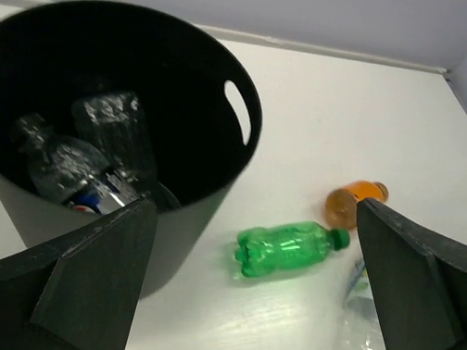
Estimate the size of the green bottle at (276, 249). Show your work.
True size: about 15.9 cm
Opposite edges: (235, 254), (348, 241)
Size in the image = sqrt((348 - 235)^2 + (254 - 241)^2) = 114 px
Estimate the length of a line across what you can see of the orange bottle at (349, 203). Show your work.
True size: about 9.8 cm
Opposite edges: (328, 222), (376, 182)
Size in the image = sqrt((376 - 328)^2 + (222 - 182)^2) = 62 px
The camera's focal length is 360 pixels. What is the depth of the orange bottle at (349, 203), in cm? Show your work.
Depth = focal length * true size / size in the image = 360 * 9.8 / 62 = 56.9 cm
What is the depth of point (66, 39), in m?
0.290
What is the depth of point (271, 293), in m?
0.461
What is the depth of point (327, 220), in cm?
55.1
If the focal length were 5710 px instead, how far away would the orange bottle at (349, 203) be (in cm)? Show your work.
Depth = focal length * true size / size in the image = 5710 * 9.8 / 62 = 902.5 cm
